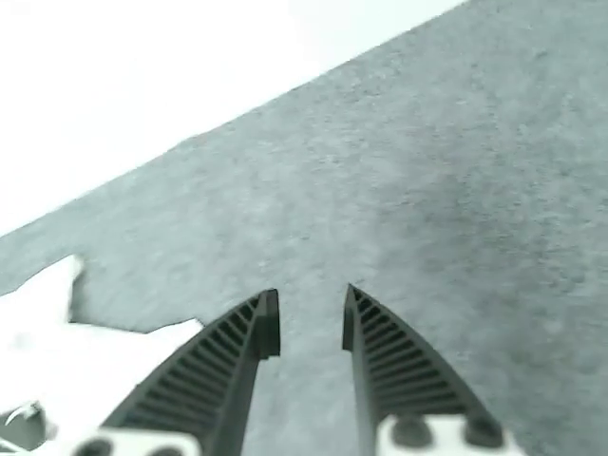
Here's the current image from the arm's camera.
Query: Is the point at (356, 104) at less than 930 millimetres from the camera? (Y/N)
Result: Y
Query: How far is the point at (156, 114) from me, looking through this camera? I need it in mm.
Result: Seen from the camera, the point at (156, 114) lies at a depth of 432 millimetres.
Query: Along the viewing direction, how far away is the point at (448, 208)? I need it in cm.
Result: The point at (448, 208) is at a depth of 35.9 centimetres.
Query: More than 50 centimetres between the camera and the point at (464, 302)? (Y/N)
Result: N
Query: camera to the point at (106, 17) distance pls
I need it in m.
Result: Along the camera's viewing axis, the point at (106, 17) is 0.332 metres out.
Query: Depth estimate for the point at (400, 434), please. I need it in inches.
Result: The distance from the camera to the point at (400, 434) is 2.9 inches.
